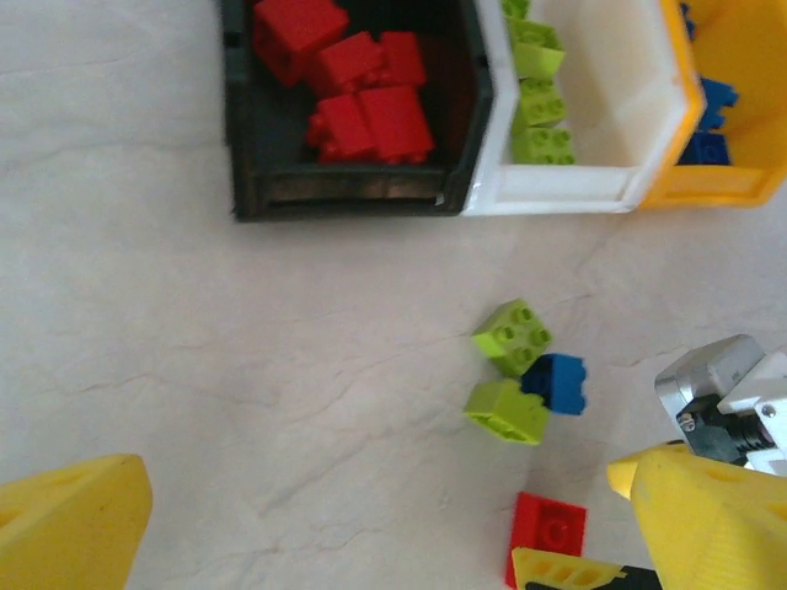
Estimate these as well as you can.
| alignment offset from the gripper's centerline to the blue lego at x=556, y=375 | Right 0.091 meters, then down 0.079 meters. |
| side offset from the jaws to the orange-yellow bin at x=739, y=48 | Right 0.248 meters. |
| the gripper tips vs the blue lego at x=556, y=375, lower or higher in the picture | Lower. |
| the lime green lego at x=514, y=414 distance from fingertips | 0.167 meters. |
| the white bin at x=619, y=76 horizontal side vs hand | Right. |
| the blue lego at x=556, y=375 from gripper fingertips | 0.188 meters. |
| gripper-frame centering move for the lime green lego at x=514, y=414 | Right 0.065 meters, then down 0.089 meters. |
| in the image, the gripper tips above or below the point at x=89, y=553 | Above. |
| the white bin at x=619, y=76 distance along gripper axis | 0.250 meters. |
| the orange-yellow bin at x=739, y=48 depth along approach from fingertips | 0.309 meters. |
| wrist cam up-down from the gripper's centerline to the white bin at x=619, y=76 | Up 0.065 meters. |
